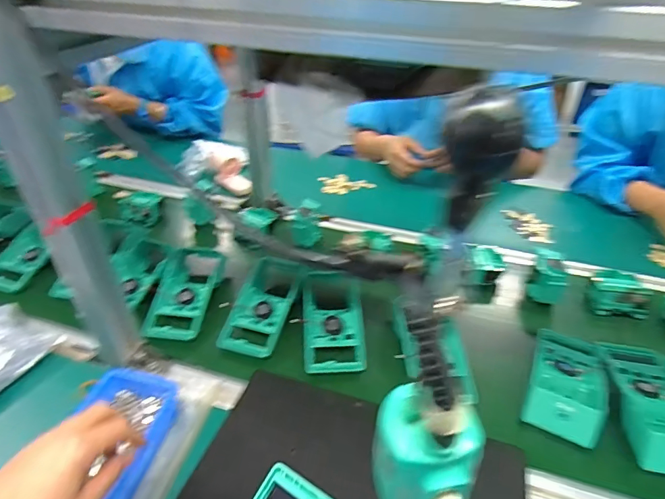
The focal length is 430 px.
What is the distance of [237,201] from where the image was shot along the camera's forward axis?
964 mm

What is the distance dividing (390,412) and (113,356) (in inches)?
20.67

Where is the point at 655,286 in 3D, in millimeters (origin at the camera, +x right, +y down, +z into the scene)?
(528, 61, 703)

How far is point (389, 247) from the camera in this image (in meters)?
0.796

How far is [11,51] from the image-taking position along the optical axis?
37.3 cm

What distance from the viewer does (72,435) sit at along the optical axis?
34.7 cm

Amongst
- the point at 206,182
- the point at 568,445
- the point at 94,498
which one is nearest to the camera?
the point at 94,498

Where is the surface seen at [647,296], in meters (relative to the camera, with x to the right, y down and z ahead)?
(0.508, 0.075, 0.694)

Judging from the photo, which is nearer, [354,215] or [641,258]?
[641,258]

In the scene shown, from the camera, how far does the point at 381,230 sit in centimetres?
86.3

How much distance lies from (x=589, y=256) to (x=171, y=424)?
2.796ft

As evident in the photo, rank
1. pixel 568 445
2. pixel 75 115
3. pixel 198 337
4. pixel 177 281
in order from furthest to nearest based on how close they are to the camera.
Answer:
pixel 75 115, pixel 177 281, pixel 198 337, pixel 568 445

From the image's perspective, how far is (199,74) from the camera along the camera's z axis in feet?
4.061

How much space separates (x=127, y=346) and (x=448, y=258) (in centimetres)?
53.6

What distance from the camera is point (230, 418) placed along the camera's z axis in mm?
527

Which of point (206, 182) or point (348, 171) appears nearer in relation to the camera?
point (206, 182)

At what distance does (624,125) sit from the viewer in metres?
0.943

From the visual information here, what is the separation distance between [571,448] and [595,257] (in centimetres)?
49.6

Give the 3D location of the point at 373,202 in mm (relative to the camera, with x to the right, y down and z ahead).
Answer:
(112, -129, 1171)

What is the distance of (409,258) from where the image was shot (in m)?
0.787

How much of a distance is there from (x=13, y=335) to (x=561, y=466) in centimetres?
75.0

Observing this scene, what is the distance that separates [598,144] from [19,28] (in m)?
1.094
